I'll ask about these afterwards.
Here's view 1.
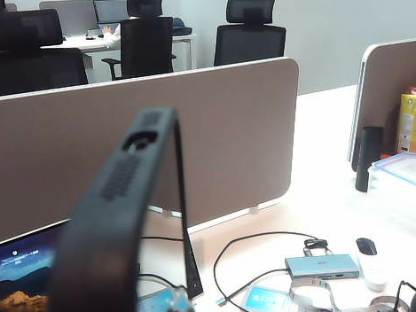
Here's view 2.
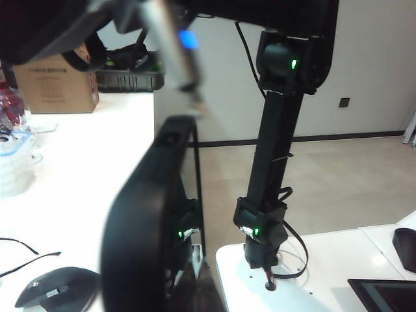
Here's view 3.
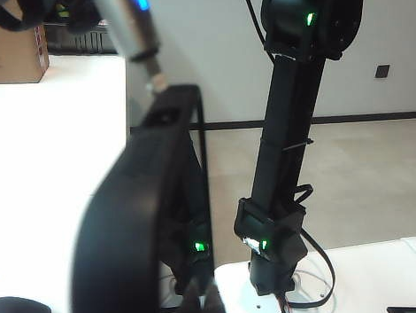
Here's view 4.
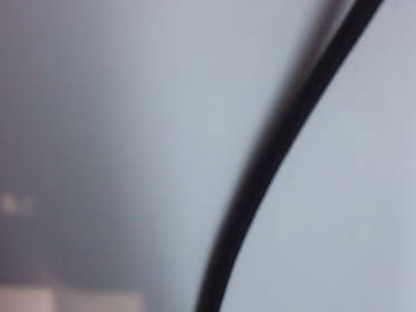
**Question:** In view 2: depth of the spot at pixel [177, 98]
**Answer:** I'd estimate 2346 mm.

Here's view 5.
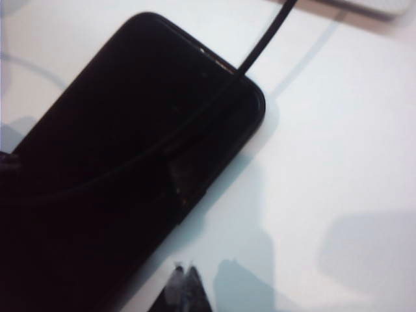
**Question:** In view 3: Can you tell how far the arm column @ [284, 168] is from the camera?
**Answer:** About 428 mm.

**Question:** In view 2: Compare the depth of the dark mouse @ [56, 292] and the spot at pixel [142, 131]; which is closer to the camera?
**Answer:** Should be the dark mouse @ [56, 292].

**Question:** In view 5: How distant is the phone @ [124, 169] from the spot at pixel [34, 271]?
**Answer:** Close to 59 mm.

